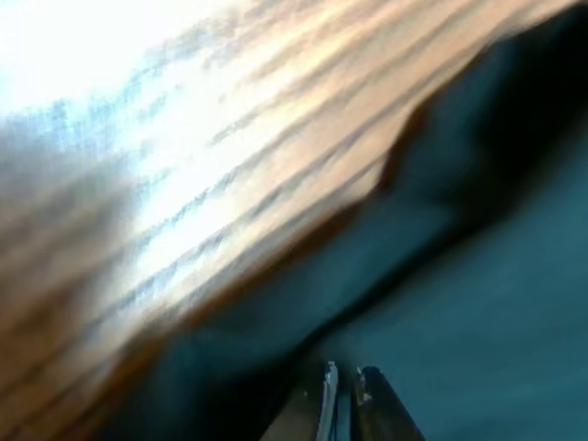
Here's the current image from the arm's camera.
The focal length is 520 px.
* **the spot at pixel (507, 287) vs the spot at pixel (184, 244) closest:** the spot at pixel (184, 244)
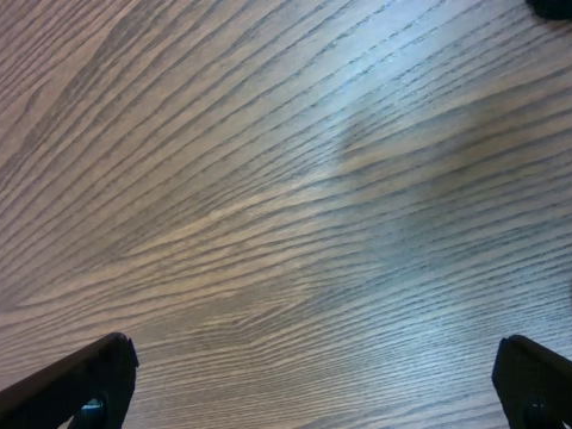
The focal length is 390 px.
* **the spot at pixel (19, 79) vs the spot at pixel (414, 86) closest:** the spot at pixel (414, 86)
